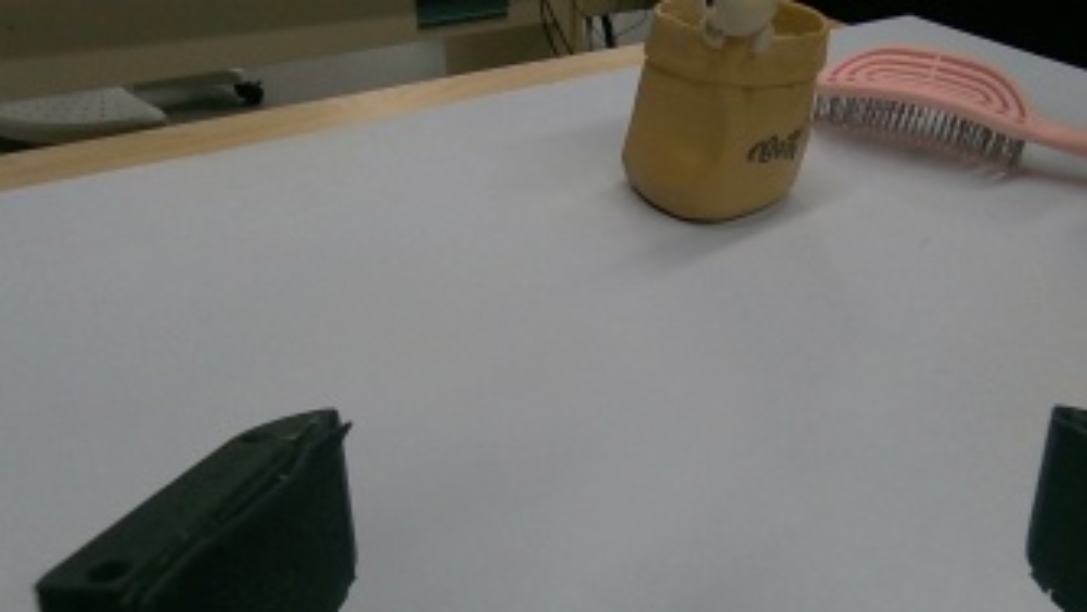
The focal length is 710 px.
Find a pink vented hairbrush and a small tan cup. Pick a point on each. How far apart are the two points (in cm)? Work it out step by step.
Pink vented hairbrush: at (929, 99), depth ≈ 38.2 cm
Small tan cup: at (724, 102), depth ≈ 28.1 cm
Gap across the image ≈ 13.5 cm
Depth gap = 38.2 - 28.1 = 10.1 cm
Distance = sqrt(gap across the image^2 + depth gap^2) = sqrt(13.5^2 + 10.1^2) = 16.9 cm
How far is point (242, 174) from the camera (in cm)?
32.5
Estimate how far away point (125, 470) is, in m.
0.190
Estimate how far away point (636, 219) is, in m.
0.316
